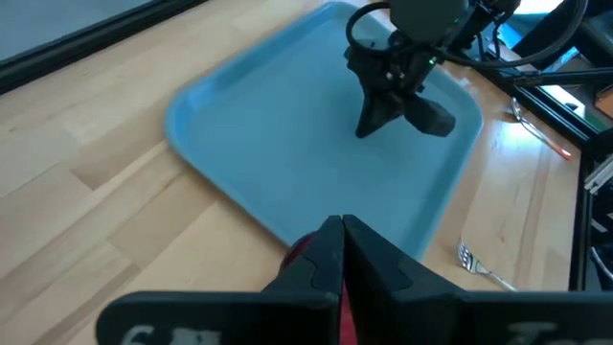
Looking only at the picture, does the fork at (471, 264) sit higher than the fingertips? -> No
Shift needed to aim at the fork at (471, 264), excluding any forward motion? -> Right 21.0 cm, down 20.1 cm
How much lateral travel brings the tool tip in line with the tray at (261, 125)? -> Left 7.6 cm
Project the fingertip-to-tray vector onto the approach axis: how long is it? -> Approximately 31.4 cm
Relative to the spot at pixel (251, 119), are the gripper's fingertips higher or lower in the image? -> Lower
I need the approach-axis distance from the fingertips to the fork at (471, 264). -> Approximately 25.7 cm
